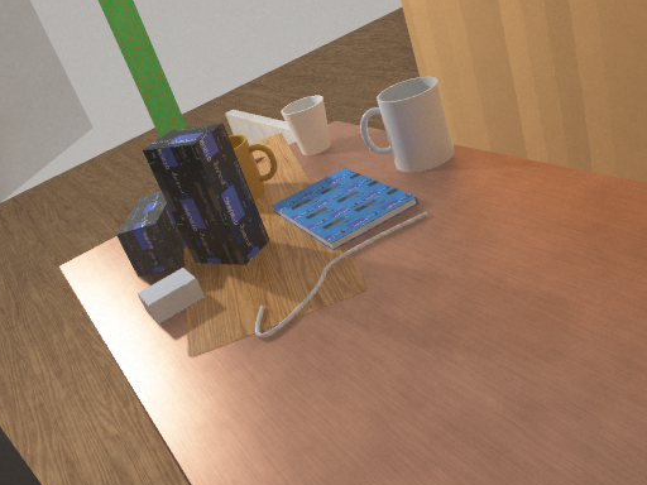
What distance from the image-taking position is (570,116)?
1.126 meters

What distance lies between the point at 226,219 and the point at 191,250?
0.344 ft

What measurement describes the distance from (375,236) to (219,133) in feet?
0.779

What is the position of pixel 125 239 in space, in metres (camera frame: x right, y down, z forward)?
(-0.281, -0.005, 0.945)

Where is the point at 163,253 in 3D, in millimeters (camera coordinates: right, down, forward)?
(-229, 15, 954)

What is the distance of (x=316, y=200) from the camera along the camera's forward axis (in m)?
0.987

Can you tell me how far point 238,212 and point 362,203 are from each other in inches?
6.67

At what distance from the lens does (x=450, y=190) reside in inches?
35.79

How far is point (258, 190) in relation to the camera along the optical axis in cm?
109.6

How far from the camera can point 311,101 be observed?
47.43 inches

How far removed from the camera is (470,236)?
0.791 metres

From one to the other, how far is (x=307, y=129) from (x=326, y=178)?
154 millimetres

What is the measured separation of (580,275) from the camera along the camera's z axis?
2.189 ft

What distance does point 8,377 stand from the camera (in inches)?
103.36

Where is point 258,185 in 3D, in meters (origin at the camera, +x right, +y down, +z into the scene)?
(-0.106, -0.093, 1.096)

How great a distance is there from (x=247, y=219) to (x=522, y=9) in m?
0.566

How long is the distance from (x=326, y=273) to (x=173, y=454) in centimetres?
29.1

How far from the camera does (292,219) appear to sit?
3.140 ft
